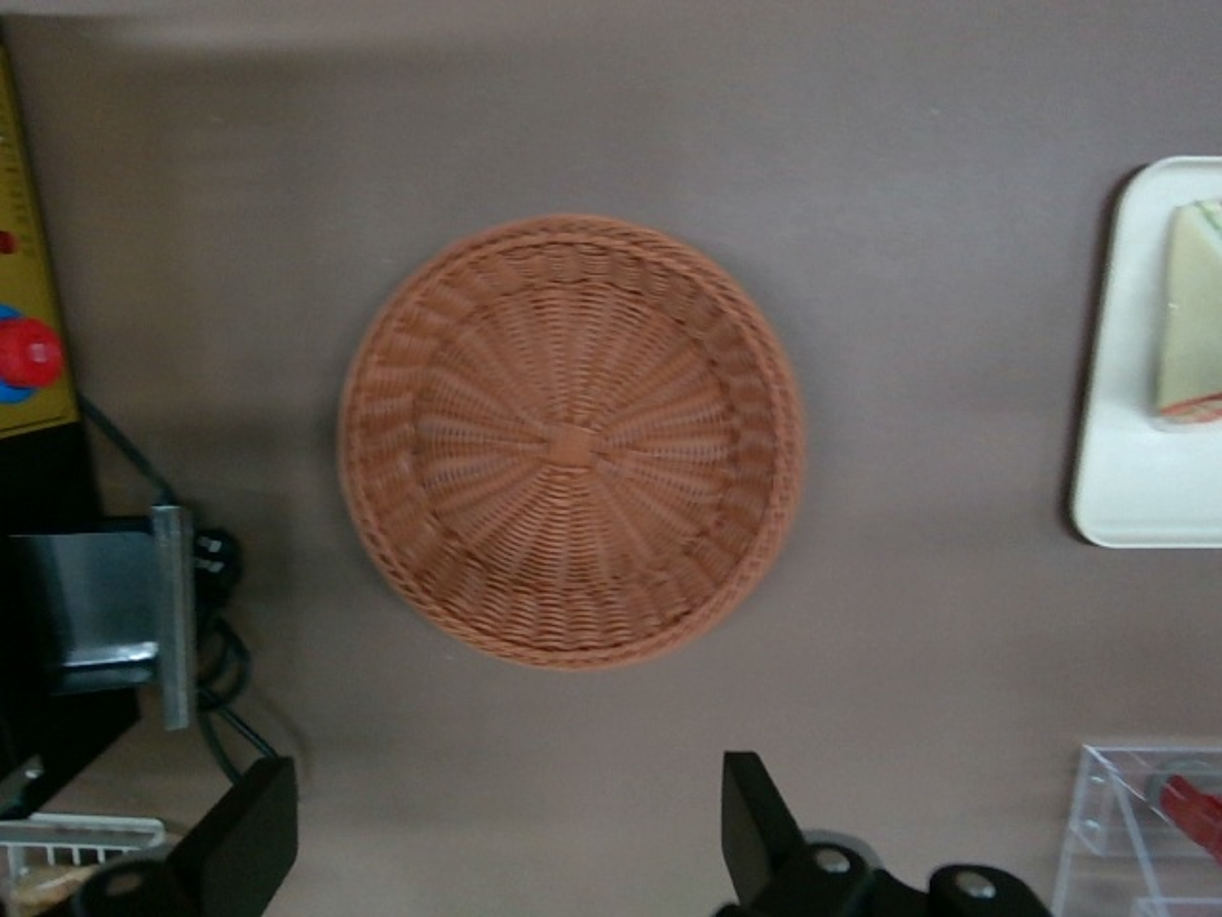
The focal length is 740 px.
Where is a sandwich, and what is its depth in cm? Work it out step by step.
Position in the image: (1190, 316)
Edges: (1188, 205), (1188, 423)
Size in the image = 423 - 205 = 218 px
Real size ≈ 14.7 cm
Depth = focal length · real size / size in the image = 740 · 14.7 / 218 = 49.9 cm
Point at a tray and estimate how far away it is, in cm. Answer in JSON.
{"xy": [1137, 501], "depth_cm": 53.3}
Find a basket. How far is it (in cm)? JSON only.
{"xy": [569, 436], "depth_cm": 50.7}
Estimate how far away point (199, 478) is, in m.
0.524
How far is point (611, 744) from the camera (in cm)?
57.6
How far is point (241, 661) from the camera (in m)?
0.547
